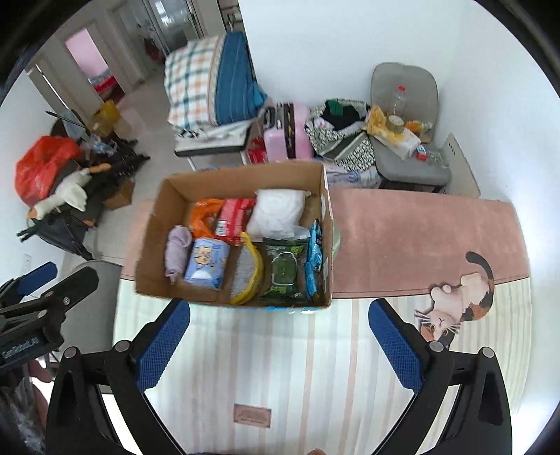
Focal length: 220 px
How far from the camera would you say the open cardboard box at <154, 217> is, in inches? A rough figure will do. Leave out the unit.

15

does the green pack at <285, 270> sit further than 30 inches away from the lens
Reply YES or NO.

NO

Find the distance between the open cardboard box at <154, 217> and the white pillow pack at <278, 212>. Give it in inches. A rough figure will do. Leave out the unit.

9

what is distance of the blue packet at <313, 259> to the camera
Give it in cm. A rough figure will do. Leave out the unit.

37

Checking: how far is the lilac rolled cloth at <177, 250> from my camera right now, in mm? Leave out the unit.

390

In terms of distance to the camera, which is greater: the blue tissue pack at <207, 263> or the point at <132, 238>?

point at <132, 238>

